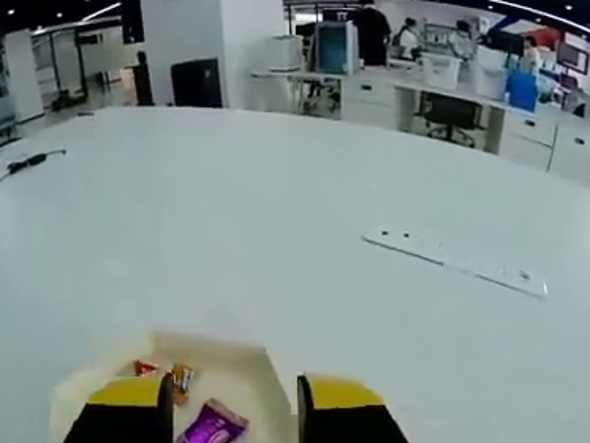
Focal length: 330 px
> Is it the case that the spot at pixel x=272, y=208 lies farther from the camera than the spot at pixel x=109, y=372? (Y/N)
Y
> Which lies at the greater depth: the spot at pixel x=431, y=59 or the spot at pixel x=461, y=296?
The spot at pixel x=431, y=59 is the farther one.
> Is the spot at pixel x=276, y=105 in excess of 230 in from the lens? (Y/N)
N
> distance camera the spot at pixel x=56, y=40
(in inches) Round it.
Estimated at 186 in.
